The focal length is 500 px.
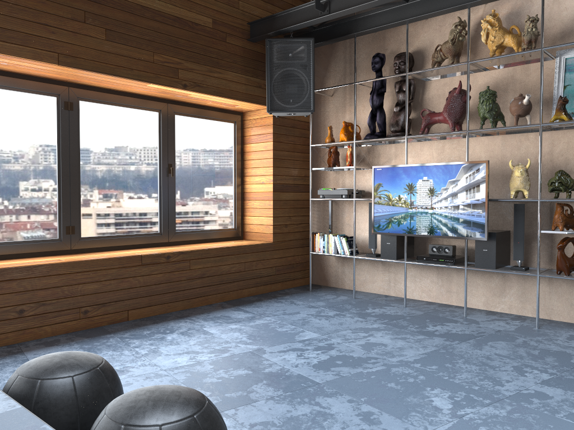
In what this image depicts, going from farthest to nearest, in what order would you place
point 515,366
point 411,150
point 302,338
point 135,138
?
1. point 411,150
2. point 135,138
3. point 302,338
4. point 515,366

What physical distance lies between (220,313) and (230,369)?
1.41m

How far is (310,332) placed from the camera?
3689 millimetres

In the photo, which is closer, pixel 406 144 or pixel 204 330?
pixel 204 330

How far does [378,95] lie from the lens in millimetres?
4859

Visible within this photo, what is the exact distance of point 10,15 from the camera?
11.0 ft

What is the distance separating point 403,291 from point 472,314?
2.81 feet

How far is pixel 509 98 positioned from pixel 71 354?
3966 millimetres

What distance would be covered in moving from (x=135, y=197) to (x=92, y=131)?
2.28 ft

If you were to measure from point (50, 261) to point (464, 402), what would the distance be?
9.72ft

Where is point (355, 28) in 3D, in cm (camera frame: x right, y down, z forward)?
(66, -179, 478)

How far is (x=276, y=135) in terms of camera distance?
528 cm

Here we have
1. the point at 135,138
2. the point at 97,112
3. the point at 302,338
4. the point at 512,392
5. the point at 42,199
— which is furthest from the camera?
the point at 135,138

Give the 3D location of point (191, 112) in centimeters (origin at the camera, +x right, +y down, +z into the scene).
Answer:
(-96, -102, 501)

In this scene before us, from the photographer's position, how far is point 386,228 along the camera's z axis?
455 centimetres

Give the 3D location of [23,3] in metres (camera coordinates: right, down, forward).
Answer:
(-1.80, -1.44, 3.40)

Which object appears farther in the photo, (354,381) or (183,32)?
(183,32)

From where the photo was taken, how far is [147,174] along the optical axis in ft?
15.4

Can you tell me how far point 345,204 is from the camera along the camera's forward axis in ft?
17.9

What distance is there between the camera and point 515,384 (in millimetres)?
2672

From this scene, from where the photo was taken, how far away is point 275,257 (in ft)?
17.4

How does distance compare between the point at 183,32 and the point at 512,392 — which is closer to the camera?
the point at 512,392

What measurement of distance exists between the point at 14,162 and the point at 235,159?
2.26m
